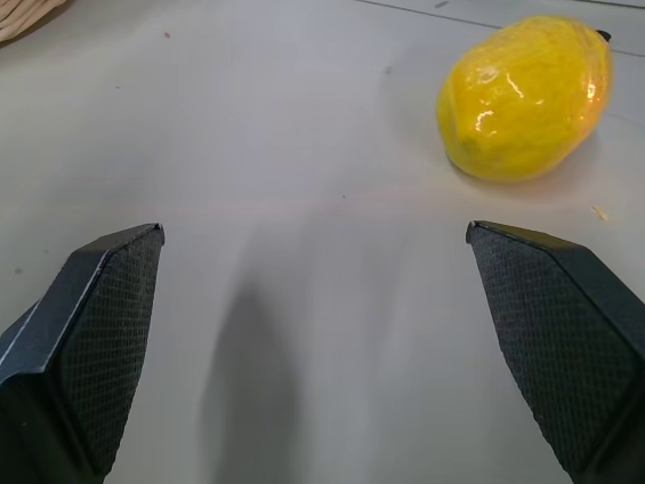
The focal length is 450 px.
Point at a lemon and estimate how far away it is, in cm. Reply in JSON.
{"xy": [524, 96], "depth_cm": 15.0}
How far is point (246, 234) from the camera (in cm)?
15.1
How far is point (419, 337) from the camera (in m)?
0.131
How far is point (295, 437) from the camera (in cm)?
11.3
